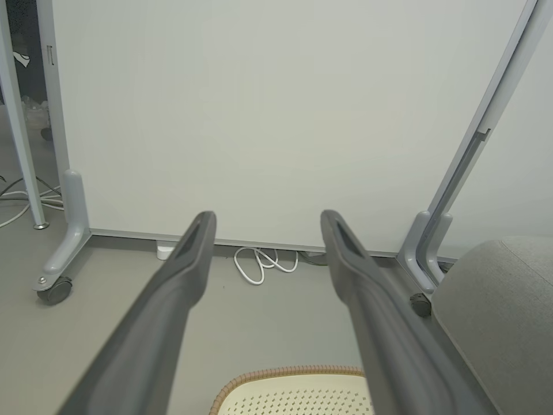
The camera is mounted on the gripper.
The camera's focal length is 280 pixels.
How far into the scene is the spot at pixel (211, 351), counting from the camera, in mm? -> 588 millimetres.
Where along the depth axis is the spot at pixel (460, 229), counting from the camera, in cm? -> 87.5 centimetres.
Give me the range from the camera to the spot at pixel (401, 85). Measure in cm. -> 62.6 centimetres.
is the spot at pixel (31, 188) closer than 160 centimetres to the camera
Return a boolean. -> True
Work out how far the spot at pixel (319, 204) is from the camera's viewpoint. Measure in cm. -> 76.4 centimetres.
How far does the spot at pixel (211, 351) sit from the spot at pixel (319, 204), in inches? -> 17.1 inches.
